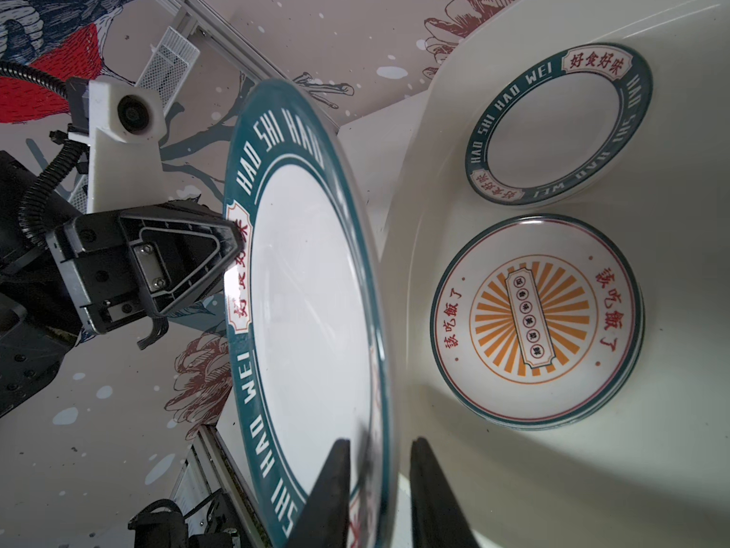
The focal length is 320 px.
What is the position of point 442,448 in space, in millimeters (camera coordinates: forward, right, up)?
(300, 73, -153)

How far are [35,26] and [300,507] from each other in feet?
2.565

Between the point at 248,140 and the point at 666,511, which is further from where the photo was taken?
the point at 666,511

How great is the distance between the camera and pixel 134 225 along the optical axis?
0.664ft

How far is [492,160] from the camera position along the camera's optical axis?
0.380 m

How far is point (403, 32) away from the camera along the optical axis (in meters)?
0.520

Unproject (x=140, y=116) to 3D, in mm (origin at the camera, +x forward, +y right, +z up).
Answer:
(213, -144, 95)

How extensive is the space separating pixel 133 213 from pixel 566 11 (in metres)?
0.437

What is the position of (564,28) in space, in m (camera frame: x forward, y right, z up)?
(0.339, 0.219, 0.252)

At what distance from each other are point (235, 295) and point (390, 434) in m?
0.164

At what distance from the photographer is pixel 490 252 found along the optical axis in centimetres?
33.6

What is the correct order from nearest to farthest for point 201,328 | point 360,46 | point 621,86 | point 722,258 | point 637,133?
point 722,258, point 637,133, point 621,86, point 360,46, point 201,328

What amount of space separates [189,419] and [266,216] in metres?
0.740

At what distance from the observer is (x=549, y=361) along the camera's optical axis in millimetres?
260

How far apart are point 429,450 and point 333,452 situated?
0.026 m

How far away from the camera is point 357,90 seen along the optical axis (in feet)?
2.236

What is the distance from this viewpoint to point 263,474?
167 mm

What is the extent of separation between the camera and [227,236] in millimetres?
189

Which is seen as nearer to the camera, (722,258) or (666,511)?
(666,511)

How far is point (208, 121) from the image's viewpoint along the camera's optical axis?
694 millimetres

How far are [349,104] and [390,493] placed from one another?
778mm

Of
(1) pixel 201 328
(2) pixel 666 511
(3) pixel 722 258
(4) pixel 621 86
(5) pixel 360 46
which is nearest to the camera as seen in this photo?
(2) pixel 666 511

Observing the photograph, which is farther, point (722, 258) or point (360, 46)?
point (360, 46)
